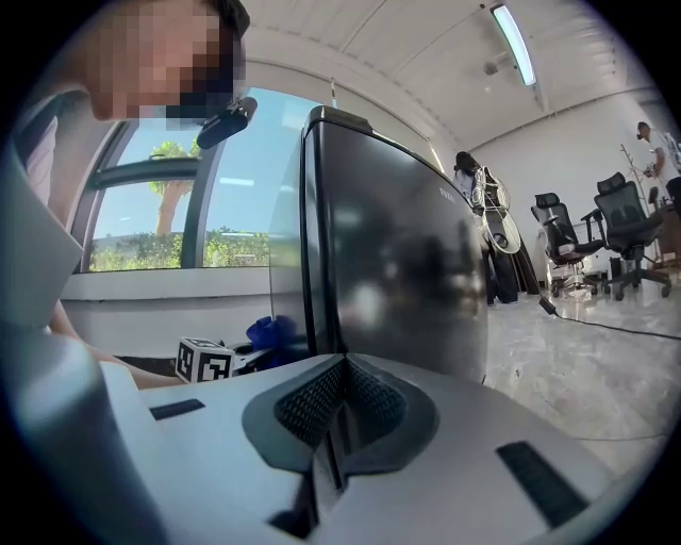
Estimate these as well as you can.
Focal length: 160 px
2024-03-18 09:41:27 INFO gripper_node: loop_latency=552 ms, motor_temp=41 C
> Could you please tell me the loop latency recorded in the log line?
552 ms
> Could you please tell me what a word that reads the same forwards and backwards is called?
A palindrome
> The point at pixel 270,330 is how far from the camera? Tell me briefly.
About 32.7 centimeters from the camera.
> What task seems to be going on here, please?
Possibly handling a black appliance with a gripper
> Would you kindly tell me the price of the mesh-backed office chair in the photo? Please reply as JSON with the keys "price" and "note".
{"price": null, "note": "Sorry, the price of the chair can't be told from the photo."}
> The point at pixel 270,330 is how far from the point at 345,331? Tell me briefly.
approx 27.1 centimeters
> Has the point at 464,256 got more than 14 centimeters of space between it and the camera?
yes
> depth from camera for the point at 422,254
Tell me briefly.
Around 16.2 centimeters.
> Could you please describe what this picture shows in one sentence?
A fisheye view from a gripper shows a glossy black cabinet-like appliance near a window, with a person leaning in at the left and office chairs and other people in the background.
